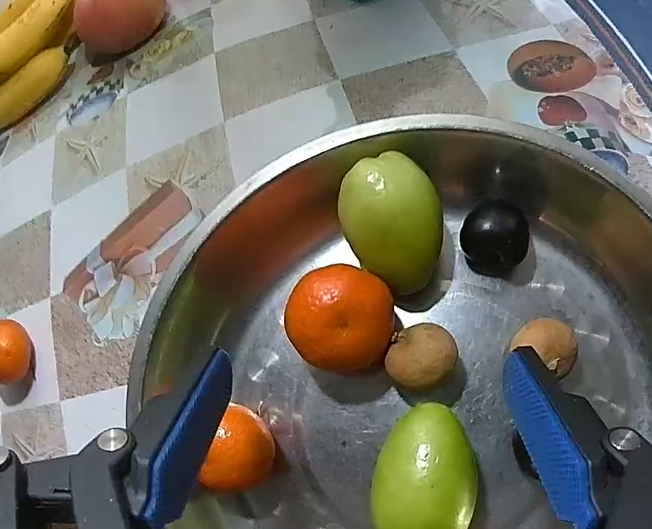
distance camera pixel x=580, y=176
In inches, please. 5.7
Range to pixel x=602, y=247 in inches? 6.0
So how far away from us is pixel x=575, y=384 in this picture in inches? 5.9
